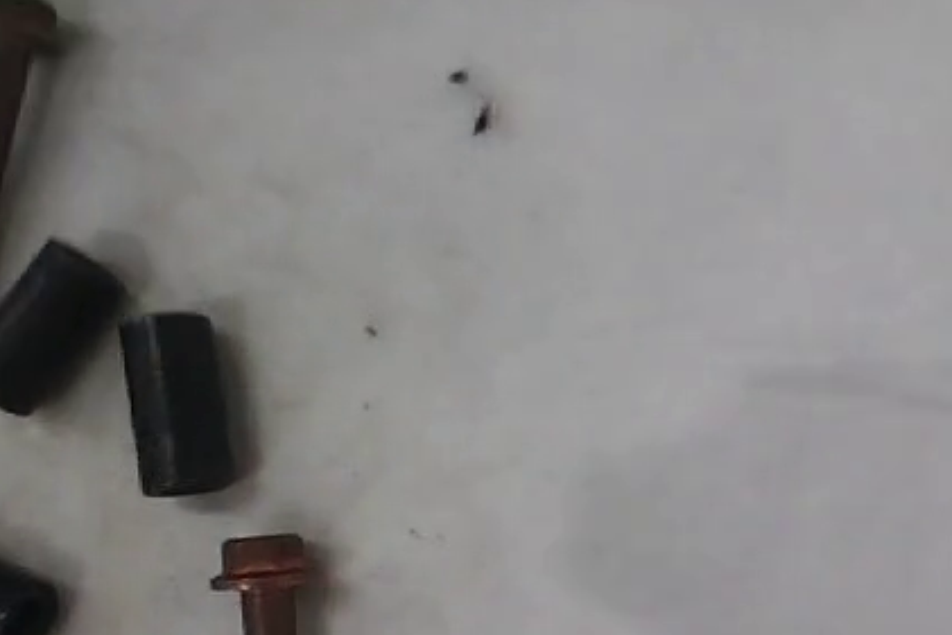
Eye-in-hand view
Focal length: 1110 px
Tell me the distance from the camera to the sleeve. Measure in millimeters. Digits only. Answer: 216
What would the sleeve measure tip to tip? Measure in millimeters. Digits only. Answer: 36
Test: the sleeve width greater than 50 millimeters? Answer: no
